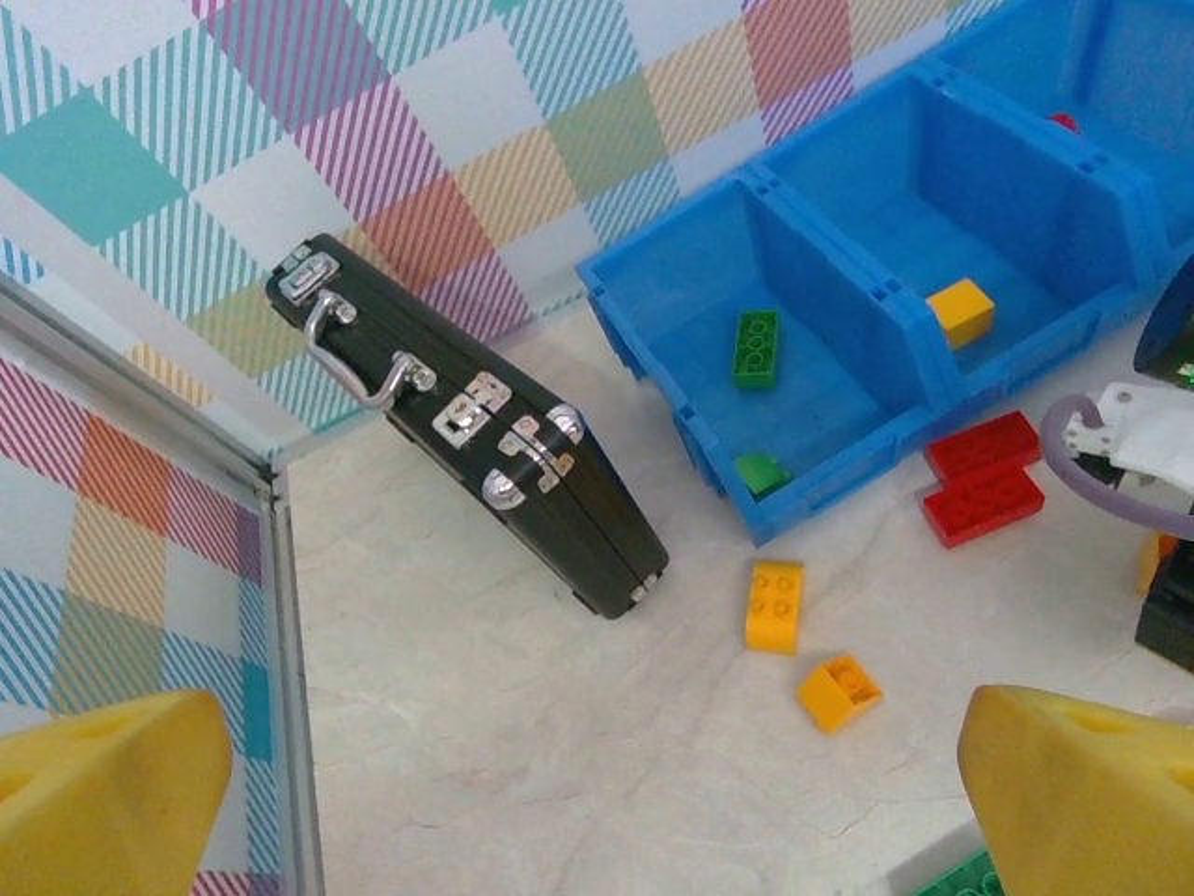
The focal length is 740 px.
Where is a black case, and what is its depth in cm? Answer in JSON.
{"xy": [499, 430], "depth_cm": 37.2}
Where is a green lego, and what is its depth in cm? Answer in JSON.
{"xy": [756, 350], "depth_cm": 57.7}
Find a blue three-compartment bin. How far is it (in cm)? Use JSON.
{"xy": [935, 182], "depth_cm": 59.2}
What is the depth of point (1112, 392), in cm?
35.9
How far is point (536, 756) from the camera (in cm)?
50.1
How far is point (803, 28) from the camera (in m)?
0.59
